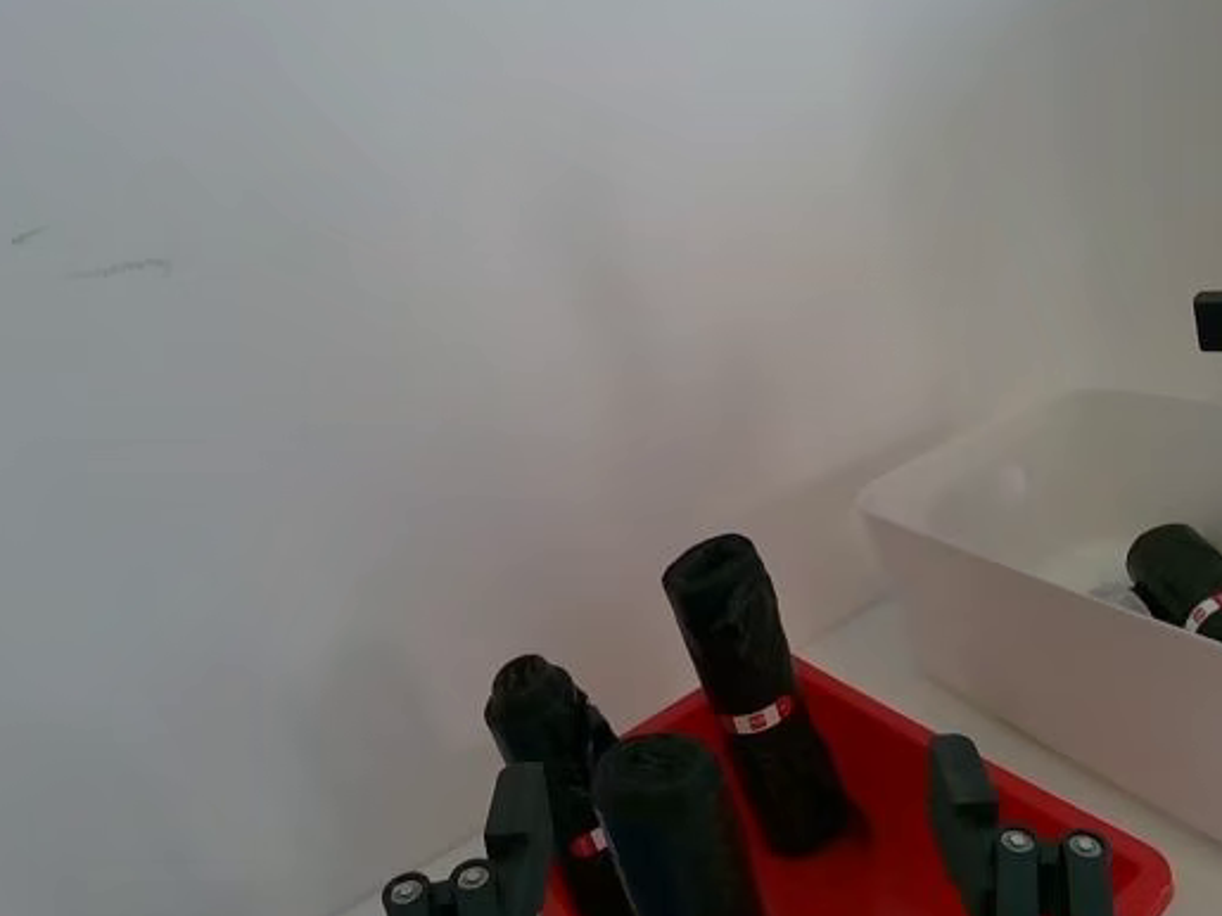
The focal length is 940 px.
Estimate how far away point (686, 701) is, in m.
0.49
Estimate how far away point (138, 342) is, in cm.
42.1
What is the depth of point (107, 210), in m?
0.41
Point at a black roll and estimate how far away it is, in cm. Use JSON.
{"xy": [665, 805], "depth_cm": 27.8}
